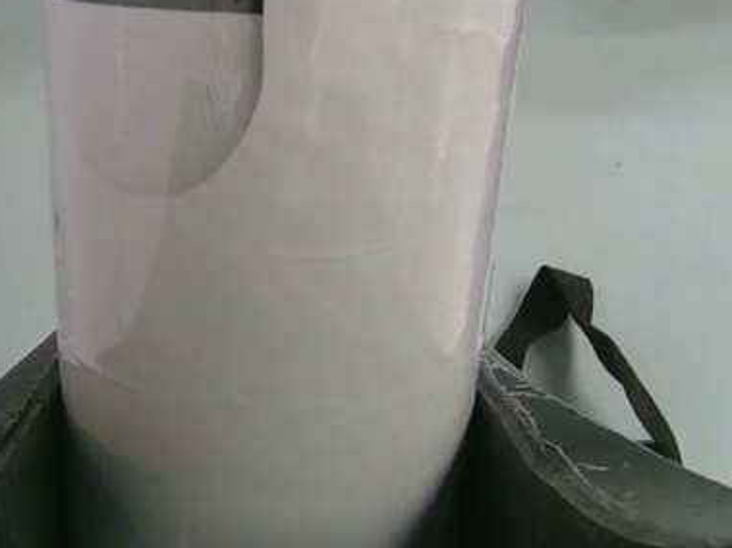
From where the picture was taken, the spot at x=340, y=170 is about 3 in away.
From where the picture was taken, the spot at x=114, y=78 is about 3 in away.
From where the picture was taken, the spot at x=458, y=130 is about 3 in away.
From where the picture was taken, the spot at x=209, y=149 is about 3 in away.
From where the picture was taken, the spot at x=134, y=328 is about 3 in away.
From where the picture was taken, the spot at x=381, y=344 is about 4 in away.
